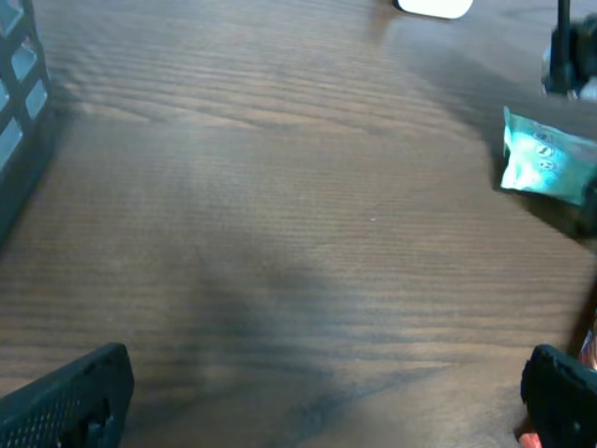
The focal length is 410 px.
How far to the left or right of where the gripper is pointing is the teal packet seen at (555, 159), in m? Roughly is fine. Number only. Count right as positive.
0.16
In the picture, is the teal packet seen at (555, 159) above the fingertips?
yes
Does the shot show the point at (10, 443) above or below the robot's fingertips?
below
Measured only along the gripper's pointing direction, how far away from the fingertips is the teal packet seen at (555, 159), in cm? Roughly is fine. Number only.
21
